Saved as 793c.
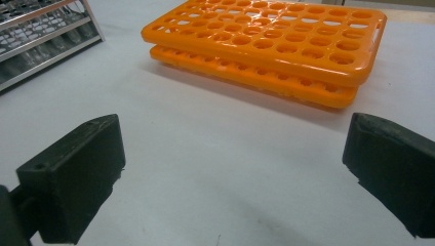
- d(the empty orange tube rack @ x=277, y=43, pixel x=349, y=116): 0.092 m
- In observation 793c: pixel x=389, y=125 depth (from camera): 0.068 m
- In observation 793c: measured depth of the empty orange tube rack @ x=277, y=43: 0.204 m
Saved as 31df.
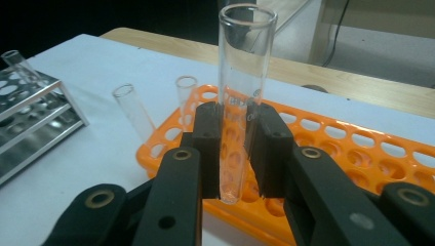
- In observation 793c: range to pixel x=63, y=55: 0.330 m
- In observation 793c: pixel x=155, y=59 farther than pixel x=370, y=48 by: 0.127 m
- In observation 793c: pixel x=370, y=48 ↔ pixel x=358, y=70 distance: 0.035 m
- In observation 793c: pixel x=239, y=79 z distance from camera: 0.229 m
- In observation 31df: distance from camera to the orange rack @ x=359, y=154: 0.185 m
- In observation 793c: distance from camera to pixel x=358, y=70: 0.166 m
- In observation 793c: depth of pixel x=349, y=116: 0.197 m
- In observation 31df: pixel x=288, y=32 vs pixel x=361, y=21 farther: pixel x=288, y=32
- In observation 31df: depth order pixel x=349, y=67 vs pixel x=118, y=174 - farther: pixel x=349, y=67
